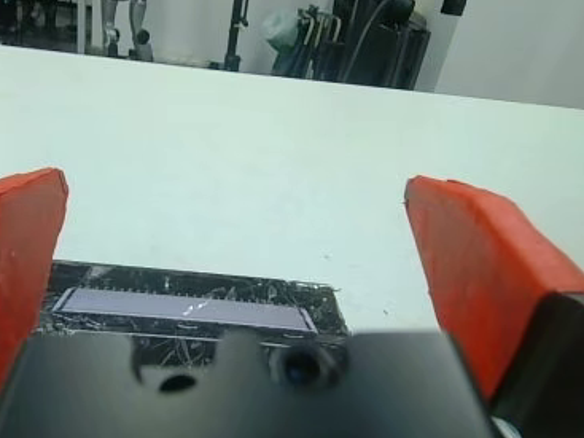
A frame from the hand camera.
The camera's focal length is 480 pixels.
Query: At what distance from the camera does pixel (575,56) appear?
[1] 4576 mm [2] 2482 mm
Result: 2
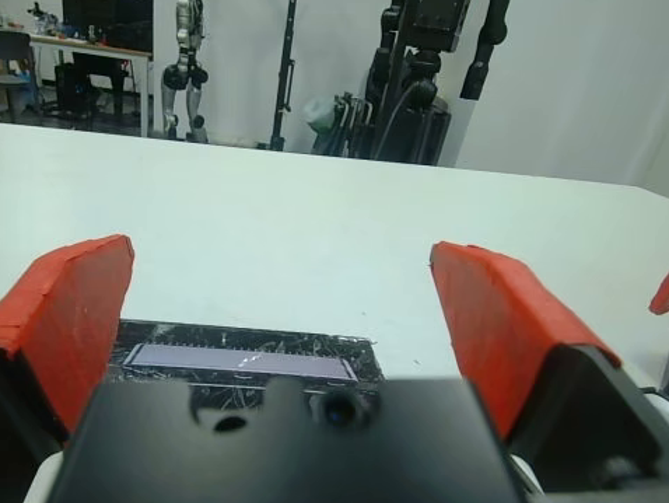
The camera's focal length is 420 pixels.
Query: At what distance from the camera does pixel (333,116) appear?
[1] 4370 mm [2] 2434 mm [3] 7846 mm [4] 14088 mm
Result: 2
